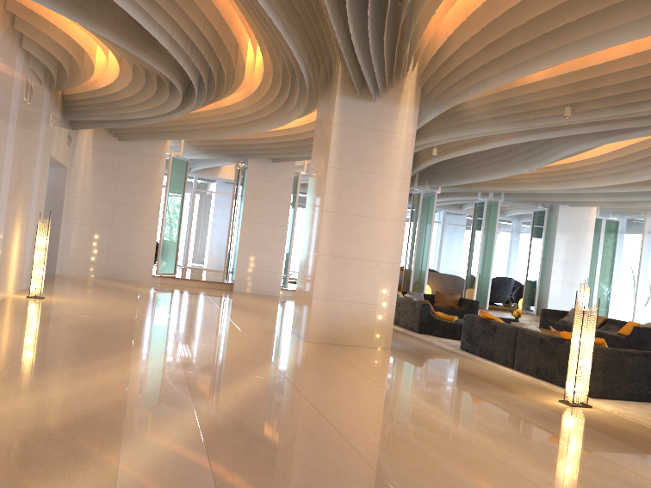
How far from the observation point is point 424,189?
858 inches

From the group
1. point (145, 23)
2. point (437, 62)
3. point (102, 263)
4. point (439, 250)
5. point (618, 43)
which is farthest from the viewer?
point (439, 250)

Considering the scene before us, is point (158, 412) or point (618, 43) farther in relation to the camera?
point (618, 43)

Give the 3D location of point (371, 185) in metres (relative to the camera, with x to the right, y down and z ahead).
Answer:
(0.66, -0.84, 10.99)

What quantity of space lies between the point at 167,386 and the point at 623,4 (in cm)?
516

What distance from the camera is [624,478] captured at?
5.07 m

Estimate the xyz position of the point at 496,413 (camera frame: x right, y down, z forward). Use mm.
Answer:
(1568, 1557, 6922)

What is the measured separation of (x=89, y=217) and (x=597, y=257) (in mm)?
14775

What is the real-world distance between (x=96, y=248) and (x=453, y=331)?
1025cm

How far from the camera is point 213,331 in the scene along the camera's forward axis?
10.8 meters

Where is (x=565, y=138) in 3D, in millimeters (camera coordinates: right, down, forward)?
(4116, -1817, 12993)

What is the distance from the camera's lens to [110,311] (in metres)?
12.0

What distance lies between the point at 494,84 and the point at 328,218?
3.03 meters

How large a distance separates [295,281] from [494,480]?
20.7 m

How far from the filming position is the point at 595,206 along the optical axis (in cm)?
2253

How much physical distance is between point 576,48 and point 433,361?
4.52 meters

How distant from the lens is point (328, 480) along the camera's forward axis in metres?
4.30

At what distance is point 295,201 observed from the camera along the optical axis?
20797mm

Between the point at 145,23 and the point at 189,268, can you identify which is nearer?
the point at 145,23

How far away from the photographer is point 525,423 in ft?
21.6

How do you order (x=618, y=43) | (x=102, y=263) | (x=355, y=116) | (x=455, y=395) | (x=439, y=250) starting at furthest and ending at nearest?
(x=439, y=250)
(x=102, y=263)
(x=355, y=116)
(x=455, y=395)
(x=618, y=43)

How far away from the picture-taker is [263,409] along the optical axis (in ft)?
19.7

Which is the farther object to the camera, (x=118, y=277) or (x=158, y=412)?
(x=118, y=277)
